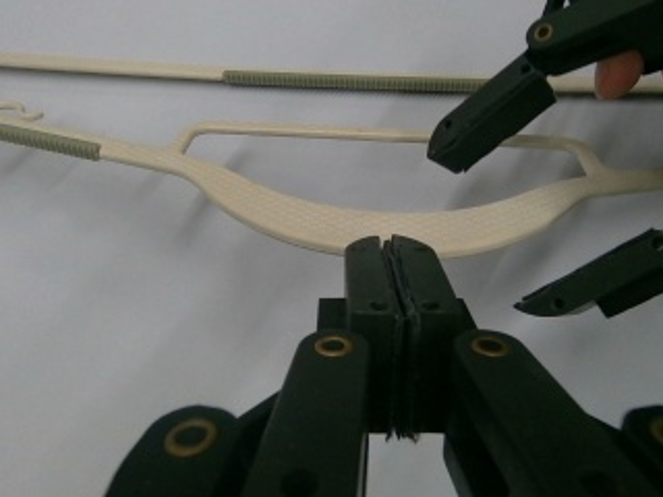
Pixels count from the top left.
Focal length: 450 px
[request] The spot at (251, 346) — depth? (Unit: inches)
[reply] About 6.7 in.
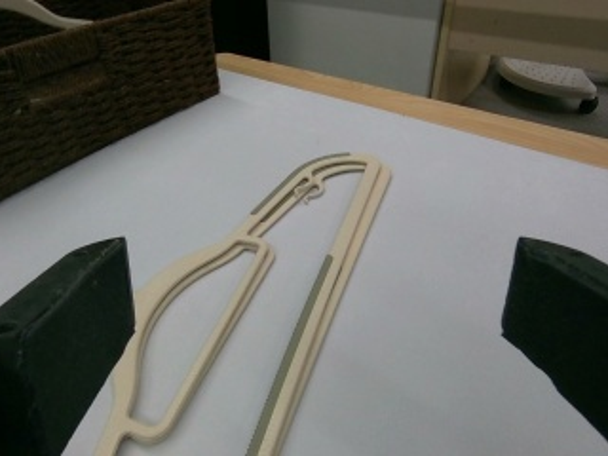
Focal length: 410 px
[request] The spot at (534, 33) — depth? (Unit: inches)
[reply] About 49.8 in.
